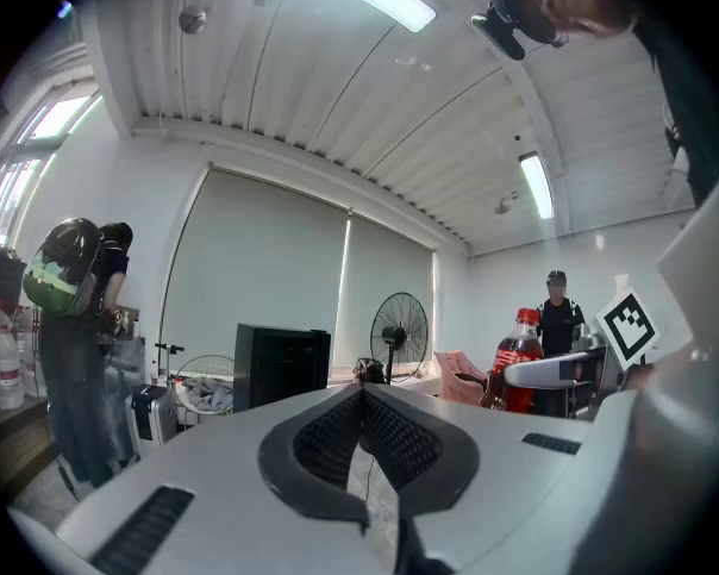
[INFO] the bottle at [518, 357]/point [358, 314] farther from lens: point [358, 314]
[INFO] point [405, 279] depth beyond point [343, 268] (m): 0.5
